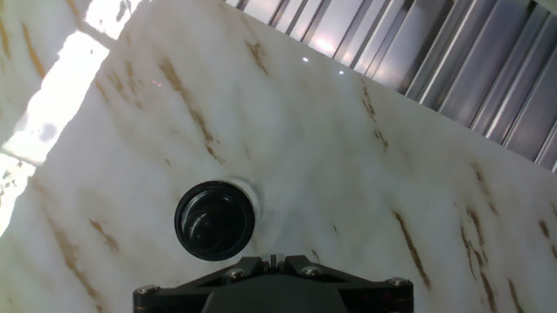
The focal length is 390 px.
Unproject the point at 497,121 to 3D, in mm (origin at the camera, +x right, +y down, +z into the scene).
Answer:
(232, -37, 420)

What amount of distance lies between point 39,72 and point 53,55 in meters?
0.023

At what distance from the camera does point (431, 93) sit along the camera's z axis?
0.422m

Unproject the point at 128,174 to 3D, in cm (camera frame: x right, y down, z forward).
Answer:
(-15.8, 1.9, 42.1)

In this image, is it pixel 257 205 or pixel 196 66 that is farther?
pixel 196 66

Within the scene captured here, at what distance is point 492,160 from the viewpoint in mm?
416

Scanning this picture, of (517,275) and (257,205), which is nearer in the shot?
(257,205)

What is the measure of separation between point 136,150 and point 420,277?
0.326 meters

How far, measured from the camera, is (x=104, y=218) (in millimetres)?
420

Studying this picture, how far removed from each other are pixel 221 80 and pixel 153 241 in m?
0.185

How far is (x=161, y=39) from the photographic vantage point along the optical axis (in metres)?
0.424

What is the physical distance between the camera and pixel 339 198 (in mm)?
417

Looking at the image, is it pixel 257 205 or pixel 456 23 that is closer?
pixel 257 205

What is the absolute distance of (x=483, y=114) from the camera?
42.0 cm

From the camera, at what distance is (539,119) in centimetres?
41.9

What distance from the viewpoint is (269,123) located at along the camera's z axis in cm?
42.0

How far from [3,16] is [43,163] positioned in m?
0.165

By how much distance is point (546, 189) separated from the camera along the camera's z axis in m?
0.415

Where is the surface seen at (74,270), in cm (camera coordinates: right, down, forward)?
(-21.4, 12.0, 41.9)

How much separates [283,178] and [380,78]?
0.492ft

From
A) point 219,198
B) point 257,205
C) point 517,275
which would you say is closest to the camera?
point 219,198

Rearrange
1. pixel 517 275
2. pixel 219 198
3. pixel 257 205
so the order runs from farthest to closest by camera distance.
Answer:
pixel 517 275
pixel 257 205
pixel 219 198

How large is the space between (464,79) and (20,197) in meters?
0.488
